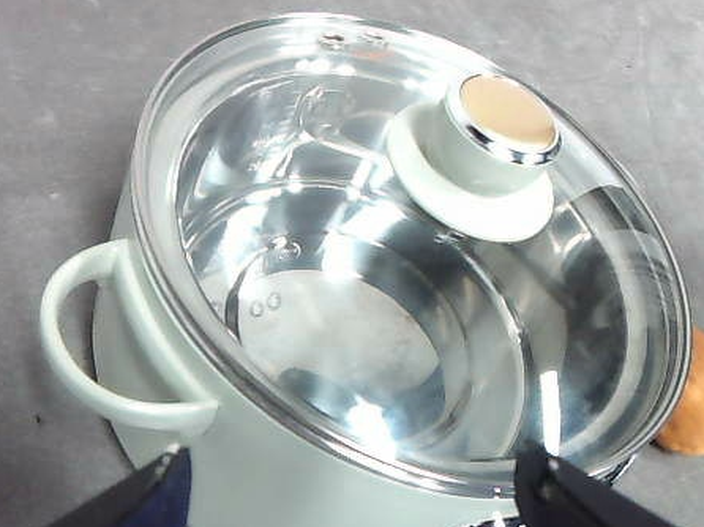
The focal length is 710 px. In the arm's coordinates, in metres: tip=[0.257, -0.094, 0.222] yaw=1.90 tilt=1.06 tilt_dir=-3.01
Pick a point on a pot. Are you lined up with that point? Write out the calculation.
Pot: at (313, 482)
Going straight down, the gripper lands: below the picture
Offset right in the picture ≈ 0.018 m
Offset up in the picture ≈ 0.044 m
Picture right, in the arm's axes = (cos(yaw), sin(yaw)) = (cos(1.90), sin(1.90)) = (-0.323, 0.946)
Picture up, in the arm's axes = (-sin(yaw), cos(yaw)) = (-0.946, -0.323)
Move = offset right * picture right + offset up * picture up = 0.018 * (-0.323, 0.946) + 0.044 * (-0.946, -0.323) = (-0.047, 0.003) m
New position = tip + move = (0.257, -0.094) + (-0.047, 0.003) = (0.210, -0.091) m
Length of the move = sqrt((-0.047)^2 + 0.003^2) = 0.047 m
Lined up (within 0.02 m)? 0.047 >= 0.02, so no
